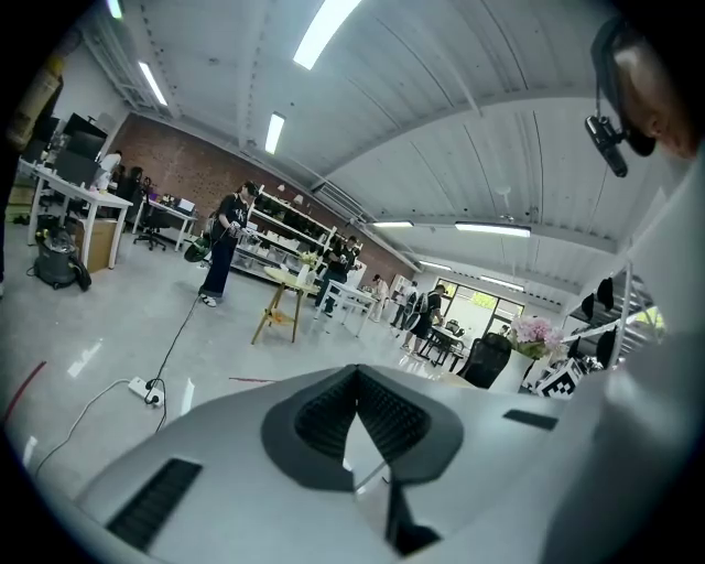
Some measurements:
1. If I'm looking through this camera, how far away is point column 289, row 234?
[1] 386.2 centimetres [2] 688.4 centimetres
[1] 386.2 centimetres
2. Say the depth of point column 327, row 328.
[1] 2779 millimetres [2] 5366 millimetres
[1] 2779 millimetres
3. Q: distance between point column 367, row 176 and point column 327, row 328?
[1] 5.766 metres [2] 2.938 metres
[2] 2.938 metres
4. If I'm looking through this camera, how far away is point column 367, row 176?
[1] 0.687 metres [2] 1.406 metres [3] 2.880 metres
[3] 2.880 metres
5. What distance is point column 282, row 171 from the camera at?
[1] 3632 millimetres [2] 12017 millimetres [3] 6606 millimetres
[1] 3632 millimetres
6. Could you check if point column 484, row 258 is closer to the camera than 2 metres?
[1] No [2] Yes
[1] No
